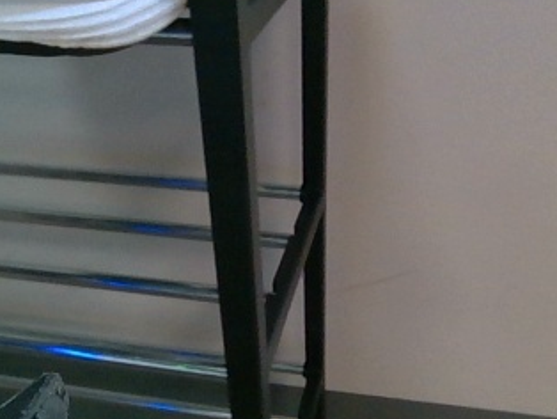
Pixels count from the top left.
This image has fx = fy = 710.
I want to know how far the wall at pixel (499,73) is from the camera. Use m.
0.421
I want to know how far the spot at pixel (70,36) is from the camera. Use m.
0.236
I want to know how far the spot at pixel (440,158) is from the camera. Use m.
0.453
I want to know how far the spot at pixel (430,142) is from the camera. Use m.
0.449
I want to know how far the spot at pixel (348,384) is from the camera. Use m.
0.573
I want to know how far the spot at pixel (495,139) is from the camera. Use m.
0.441
